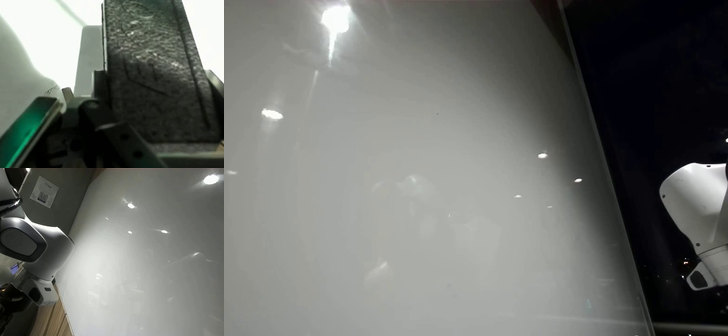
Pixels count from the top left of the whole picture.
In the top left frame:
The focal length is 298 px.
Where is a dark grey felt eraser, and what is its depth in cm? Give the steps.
Position in the image: (143, 21)
Opposite edges: (107, 75), (198, 53)
Span in pixels = √((198 - 107)² + (75 - 53)²) = 94 px
Real span ≈ 4.9 cm
Depth = focal length · real span / span in pixels = 298 · 4.9 / 94 = 15.5 cm
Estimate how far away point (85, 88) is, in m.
0.33
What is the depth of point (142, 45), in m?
0.16
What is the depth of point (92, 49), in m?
0.32
